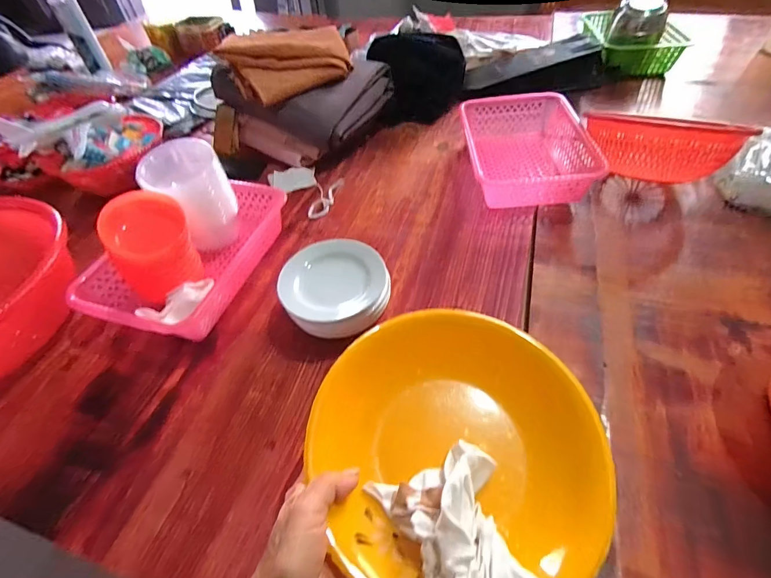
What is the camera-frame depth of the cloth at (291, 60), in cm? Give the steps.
Edge pixels: (214, 54), (343, 38)
Physical size parallel to the image plane: about 27.0 cm
Size in the image = sqrt((343 - 214)^2 + (54 - 38)^2) = 130 px
Focal length: about 380 px
Distance = focal length * physical size / size in the image = 380 * 27.0 / 130 = 78.9 cm
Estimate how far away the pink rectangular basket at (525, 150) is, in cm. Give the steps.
Edge pixels: (470, 159), (606, 160)
Physical size parallel to the image plane: about 26.6 cm
Size in the image = sqrt((606 - 470)^2 + (160 - 159)^2) = 136 px
Distance = focal length * physical size / size in the image = 380 * 26.6 / 136 = 74.3 cm
